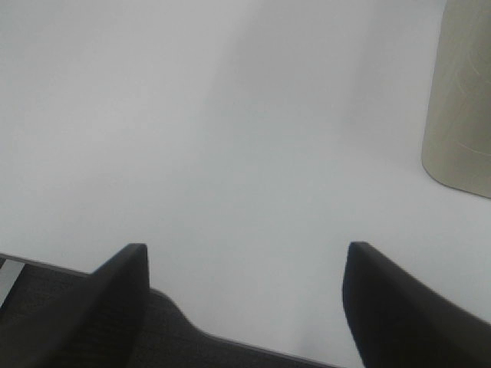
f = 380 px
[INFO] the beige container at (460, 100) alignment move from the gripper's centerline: Right: 6.6 in, then up: 0.7 in.
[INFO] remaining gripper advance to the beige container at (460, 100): 7.5 in.
